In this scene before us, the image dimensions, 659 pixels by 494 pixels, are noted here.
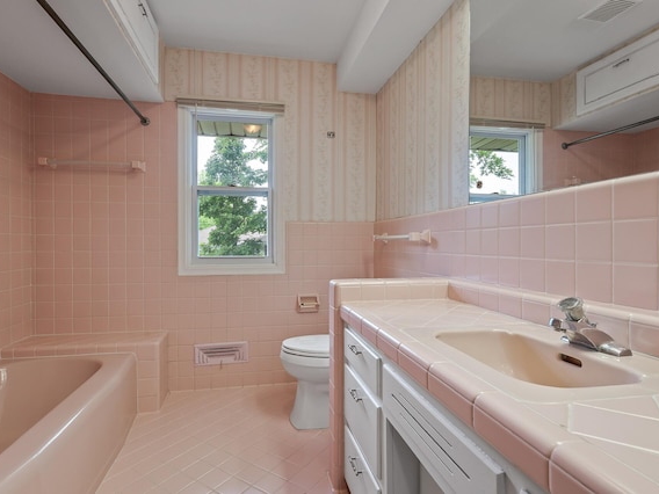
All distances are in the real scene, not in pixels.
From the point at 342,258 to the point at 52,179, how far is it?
207 centimetres

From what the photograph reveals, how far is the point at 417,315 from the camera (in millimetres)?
1097

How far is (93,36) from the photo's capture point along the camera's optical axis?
4.91ft

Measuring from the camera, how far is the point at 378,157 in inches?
99.6

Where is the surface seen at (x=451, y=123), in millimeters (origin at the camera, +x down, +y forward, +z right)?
(-607, 1629, 598)

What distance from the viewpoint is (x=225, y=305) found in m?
2.34

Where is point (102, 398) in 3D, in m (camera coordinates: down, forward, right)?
(0.70, 1.48, -1.05)

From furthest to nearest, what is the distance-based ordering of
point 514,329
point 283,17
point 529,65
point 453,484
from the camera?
point 283,17, point 529,65, point 514,329, point 453,484

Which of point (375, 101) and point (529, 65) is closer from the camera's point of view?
point (529, 65)

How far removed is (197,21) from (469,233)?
202 centimetres

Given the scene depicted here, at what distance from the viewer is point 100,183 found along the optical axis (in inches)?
85.3

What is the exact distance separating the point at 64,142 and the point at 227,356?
1837 mm

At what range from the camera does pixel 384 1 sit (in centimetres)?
162

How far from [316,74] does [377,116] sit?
0.56m

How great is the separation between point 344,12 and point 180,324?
228cm

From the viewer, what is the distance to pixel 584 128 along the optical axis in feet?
3.25

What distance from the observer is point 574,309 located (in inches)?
30.1

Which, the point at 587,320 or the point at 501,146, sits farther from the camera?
the point at 501,146

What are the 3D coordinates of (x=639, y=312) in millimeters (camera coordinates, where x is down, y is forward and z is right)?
(151, 783, 716)

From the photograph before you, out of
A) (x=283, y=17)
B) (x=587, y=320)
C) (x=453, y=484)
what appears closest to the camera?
(x=453, y=484)

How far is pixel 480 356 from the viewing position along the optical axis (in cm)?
93

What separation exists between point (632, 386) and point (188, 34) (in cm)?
265

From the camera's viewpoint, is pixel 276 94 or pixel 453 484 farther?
pixel 276 94
